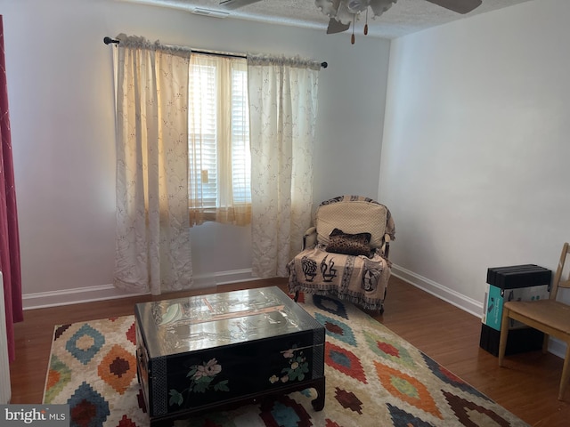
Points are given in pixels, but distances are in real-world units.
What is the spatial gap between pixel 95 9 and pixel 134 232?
179cm

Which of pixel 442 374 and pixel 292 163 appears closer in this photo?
pixel 442 374

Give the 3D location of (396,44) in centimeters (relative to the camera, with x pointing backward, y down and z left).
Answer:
(-430, -176, -116)

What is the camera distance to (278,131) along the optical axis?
12.7 ft

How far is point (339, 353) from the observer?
2756 millimetres

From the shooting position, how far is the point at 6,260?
8.41 ft

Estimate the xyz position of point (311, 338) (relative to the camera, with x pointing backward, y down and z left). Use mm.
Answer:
(-2104, 637, -134)

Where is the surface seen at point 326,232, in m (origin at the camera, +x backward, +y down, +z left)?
(-3.89, 0.18, -0.39)

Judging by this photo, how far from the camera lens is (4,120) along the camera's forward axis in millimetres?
2619

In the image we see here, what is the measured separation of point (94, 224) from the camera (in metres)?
3.48

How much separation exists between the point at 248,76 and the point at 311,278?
1857mm

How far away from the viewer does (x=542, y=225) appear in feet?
9.71

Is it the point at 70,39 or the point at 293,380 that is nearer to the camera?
the point at 293,380

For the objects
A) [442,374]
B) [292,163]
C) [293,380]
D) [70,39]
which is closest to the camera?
[293,380]

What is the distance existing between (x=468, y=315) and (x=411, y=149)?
1.66 meters

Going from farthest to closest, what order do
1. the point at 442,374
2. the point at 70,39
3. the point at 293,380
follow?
the point at 70,39 → the point at 442,374 → the point at 293,380

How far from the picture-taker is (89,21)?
3215 mm

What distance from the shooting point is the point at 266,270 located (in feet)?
13.2

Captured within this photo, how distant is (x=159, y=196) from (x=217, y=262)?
2.86 ft

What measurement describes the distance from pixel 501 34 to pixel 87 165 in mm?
3451

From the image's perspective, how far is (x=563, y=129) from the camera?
282cm

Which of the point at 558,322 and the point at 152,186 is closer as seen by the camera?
the point at 558,322

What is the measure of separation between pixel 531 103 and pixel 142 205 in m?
3.09
